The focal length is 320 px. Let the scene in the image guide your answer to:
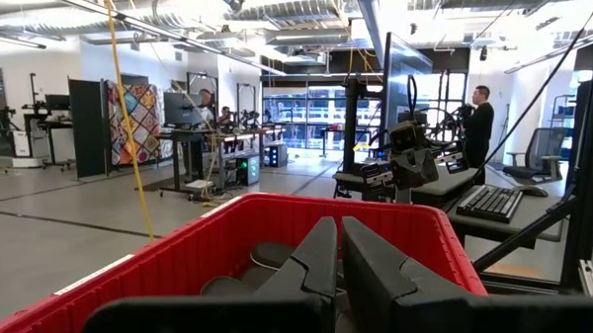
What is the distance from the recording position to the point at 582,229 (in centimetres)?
63.8

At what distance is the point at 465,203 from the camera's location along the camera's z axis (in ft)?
3.696

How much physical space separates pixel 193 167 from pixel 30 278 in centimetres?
286.0

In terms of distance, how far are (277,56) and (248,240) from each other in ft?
20.001

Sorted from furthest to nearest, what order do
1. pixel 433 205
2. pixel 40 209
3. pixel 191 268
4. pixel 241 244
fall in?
1. pixel 40 209
2. pixel 433 205
3. pixel 241 244
4. pixel 191 268

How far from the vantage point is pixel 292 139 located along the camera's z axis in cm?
648.3

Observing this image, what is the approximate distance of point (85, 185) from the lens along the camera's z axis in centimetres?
538.1

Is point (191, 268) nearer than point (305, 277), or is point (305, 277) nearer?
point (305, 277)

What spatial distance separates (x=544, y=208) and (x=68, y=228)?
418.3cm

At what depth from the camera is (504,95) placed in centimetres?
555.4

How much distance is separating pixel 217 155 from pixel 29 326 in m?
4.786

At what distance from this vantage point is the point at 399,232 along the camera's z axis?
2.057 ft

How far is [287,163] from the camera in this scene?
6.606 meters

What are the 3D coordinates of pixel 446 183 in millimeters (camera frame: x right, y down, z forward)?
(592, 67, 1240)

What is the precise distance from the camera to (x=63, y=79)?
6162 mm

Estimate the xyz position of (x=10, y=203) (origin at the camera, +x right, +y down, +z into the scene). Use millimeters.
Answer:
(-3876, 498, 4418)

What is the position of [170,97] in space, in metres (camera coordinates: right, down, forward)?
(-1.845, -1.012, 4.758)

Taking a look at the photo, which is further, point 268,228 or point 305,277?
point 268,228

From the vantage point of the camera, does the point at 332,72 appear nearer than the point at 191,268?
No

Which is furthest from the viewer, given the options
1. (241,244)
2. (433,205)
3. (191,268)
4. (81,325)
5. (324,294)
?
(433,205)

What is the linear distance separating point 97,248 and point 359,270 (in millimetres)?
3610

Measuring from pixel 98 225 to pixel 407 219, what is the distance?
12.845ft

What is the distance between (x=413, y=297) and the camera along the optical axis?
5.6cm
